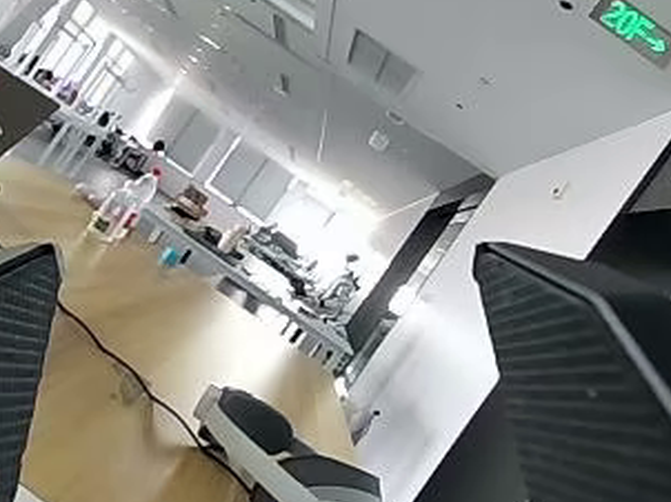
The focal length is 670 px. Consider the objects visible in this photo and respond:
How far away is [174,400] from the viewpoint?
866 mm

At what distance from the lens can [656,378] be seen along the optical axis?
6.7cm

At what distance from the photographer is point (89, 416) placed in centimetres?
66.3

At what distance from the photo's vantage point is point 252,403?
805 millimetres

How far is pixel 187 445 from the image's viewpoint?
76.5 cm

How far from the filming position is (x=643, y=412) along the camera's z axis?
0.067 meters

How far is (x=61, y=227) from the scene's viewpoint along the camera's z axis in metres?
1.302

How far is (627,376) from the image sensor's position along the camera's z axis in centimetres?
7.0

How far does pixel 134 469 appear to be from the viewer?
624mm
